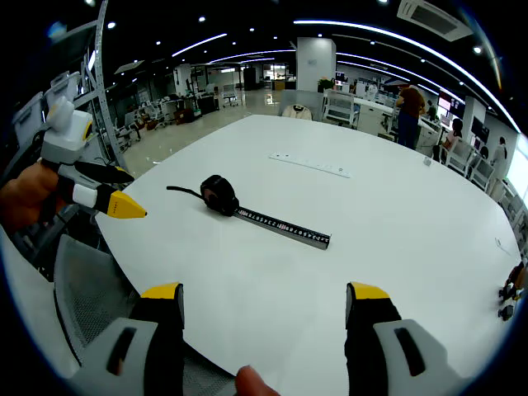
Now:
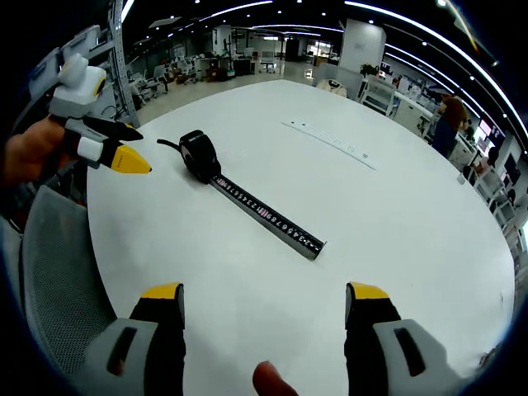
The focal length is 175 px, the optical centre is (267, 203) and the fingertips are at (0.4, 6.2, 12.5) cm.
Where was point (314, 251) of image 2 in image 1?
[325, 242]
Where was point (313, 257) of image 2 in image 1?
[325, 247]
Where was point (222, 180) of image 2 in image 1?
[242, 210]
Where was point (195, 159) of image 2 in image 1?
[220, 198]
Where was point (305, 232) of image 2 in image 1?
[315, 232]
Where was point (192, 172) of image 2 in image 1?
[215, 209]
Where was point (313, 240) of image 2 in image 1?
[322, 236]
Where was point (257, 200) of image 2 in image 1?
[275, 219]
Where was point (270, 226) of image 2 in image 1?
[290, 234]
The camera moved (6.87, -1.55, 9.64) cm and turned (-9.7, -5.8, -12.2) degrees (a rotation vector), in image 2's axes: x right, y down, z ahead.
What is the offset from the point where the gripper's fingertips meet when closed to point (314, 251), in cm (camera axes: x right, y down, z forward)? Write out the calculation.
In image 1: (325, 242)
Lens distortion: too large to triangulate
Depth ~ 21.8 cm
Right of the camera ~ 6.2 cm
Down from the camera ~ 6.3 cm
From the fingertips = (right, down, depth) - fingertips = (6.2, 6.3, 21.8) - (0.4, 6.2, 12.5) = (5.8, 0.1, 9.3) cm
Is that point where the fingertips would close? no
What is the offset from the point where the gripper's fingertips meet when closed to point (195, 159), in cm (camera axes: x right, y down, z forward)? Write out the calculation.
In image 1: (220, 198)
Lens distortion: too large to triangulate
Depth ~ 27.4 cm
Right of the camera ~ -12.1 cm
Down from the camera ~ -7.5 cm
From the fingertips = (right, down, depth) - fingertips = (-12.1, -7.5, 27.4) - (0.4, 6.2, 12.5) = (-12.5, -13.7, 14.9) cm
Is that point where the fingertips would close? no
